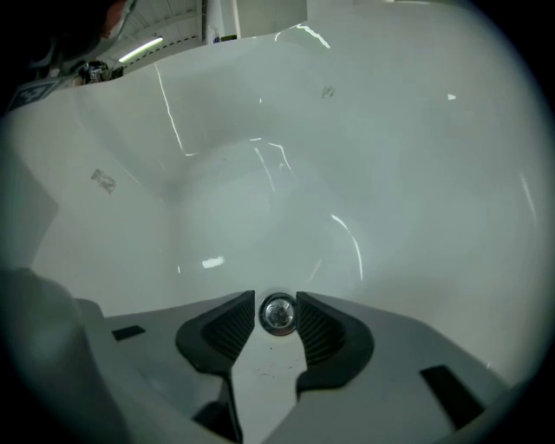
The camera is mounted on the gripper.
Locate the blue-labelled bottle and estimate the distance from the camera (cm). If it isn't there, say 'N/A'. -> N/A
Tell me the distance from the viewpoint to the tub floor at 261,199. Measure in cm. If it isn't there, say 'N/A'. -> 37.6
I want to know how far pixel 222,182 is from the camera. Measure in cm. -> 39.5
